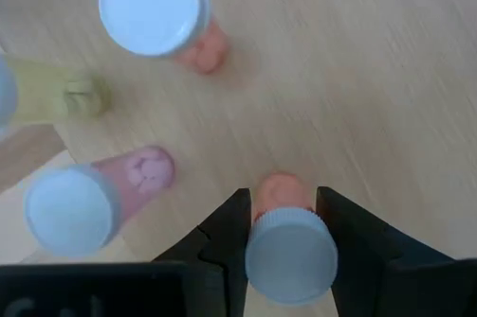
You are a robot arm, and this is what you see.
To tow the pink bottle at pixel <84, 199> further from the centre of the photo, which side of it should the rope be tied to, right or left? Left.
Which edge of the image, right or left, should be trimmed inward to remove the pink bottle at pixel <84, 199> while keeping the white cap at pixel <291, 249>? Left.
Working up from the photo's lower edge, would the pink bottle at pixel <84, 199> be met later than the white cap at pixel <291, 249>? Yes.
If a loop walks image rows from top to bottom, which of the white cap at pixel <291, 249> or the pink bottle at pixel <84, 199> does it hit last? The white cap.
